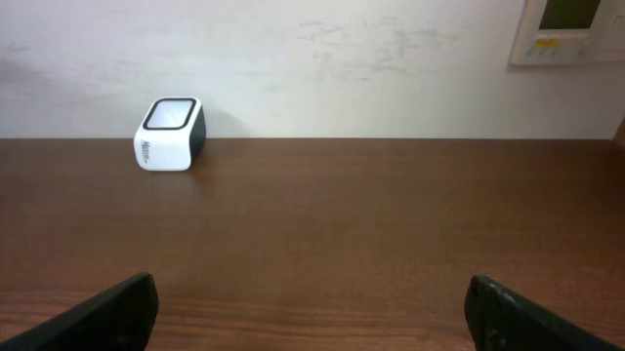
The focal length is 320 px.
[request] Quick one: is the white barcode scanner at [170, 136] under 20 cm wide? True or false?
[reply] true
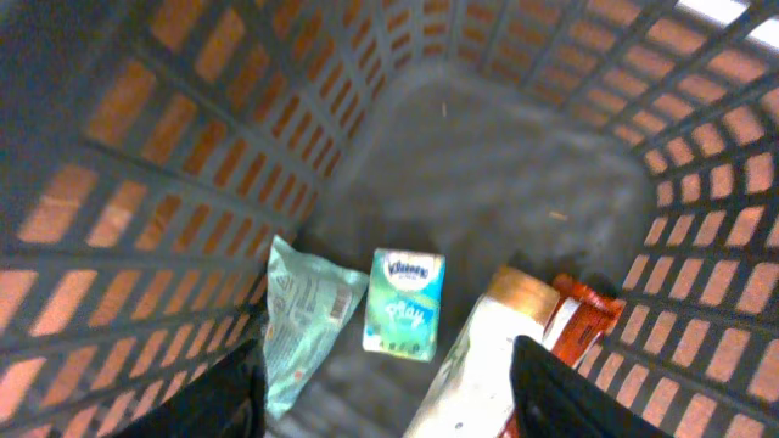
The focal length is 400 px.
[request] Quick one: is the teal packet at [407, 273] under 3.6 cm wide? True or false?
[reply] false
